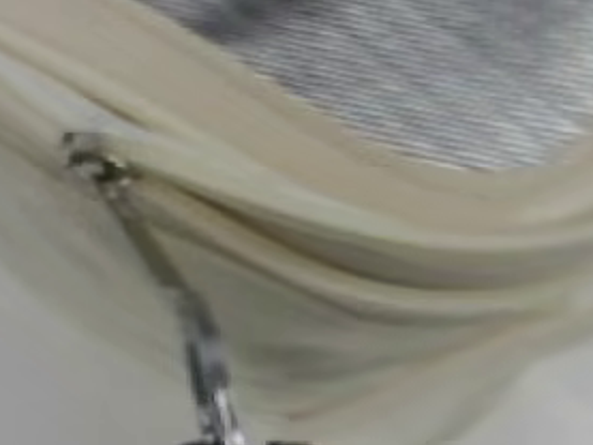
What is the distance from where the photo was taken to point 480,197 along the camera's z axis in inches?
5.32

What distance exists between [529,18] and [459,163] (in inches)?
0.97

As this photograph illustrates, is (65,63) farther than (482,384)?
No

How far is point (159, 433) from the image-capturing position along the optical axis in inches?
9.87

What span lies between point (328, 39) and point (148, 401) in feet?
0.448

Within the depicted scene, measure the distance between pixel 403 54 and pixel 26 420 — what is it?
152 millimetres

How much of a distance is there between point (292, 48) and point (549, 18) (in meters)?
0.035

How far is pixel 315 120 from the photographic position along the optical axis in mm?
137

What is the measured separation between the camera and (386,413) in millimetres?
253

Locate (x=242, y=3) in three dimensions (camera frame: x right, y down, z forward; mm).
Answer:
(-7, -30, 144)

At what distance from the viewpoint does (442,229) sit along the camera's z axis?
0.133m

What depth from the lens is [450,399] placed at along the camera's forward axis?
10.07 inches

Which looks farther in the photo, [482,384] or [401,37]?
[482,384]

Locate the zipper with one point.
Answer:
(97, 161)

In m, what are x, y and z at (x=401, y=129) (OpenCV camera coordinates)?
(0.014, -0.012, 0.138)

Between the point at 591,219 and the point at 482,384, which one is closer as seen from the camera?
the point at 591,219

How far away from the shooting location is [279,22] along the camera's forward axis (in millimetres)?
143

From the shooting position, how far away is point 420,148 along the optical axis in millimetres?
137
